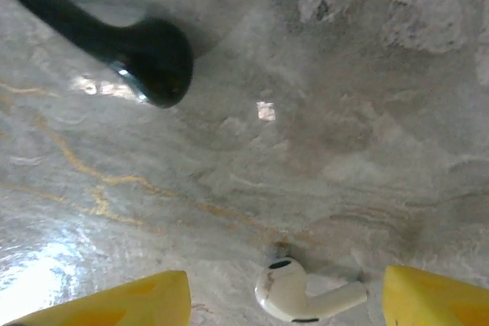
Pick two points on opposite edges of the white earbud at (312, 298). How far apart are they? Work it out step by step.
Real size ≈ 2.7 cm
Edges: (258, 278), (345, 310)
Apparent size = √((345 - 258)² + (310 - 278)²) = 93 px
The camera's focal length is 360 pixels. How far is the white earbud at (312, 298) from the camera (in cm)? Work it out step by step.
Distance = focal length × real size / apparent size = 360 × 2.7 / 93 = 10.5 cm
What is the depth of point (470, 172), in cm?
8.1
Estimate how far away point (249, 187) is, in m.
0.089
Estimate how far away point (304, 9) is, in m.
0.063
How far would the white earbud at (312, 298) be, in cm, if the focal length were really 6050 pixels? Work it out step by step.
Distance = focal length × real size / apparent size = 6050 × 2.7 / 93 = 175.6 cm
